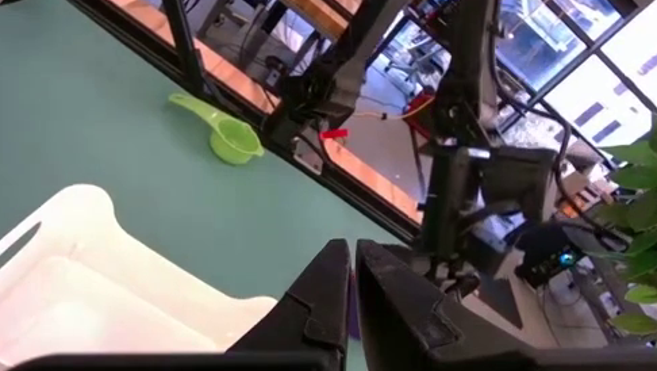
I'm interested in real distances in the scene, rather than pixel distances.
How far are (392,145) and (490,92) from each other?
2955 millimetres

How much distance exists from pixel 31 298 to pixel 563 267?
3.444 metres

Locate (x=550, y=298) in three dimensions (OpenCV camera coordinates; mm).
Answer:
(1608, 816, 3202)

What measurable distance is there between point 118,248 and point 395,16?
1.398 ft

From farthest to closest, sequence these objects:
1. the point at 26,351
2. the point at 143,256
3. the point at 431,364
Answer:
1. the point at 143,256
2. the point at 26,351
3. the point at 431,364

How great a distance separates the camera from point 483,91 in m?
0.466

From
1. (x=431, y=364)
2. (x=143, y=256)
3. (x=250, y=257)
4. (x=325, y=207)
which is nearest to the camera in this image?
(x=431, y=364)

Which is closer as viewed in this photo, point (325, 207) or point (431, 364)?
point (431, 364)

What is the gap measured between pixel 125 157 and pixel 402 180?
2680mm

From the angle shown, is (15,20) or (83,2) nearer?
(15,20)

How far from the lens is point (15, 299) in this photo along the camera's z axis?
306 millimetres

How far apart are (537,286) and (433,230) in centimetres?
317.3

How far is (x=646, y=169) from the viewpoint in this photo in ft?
0.997

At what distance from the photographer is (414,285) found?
0.259ft

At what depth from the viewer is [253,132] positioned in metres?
0.619

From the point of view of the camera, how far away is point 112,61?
57.3 centimetres

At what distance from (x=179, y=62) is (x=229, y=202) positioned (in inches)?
9.71

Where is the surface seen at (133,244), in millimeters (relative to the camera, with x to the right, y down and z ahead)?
(-154, 46, 343)

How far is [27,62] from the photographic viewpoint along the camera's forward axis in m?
0.475

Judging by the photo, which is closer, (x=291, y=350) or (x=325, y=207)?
(x=291, y=350)

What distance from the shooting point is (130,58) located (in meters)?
0.602

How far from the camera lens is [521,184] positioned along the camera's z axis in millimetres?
441

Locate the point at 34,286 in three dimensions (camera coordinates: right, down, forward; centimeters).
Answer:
(-22.0, 7.5, 32.0)
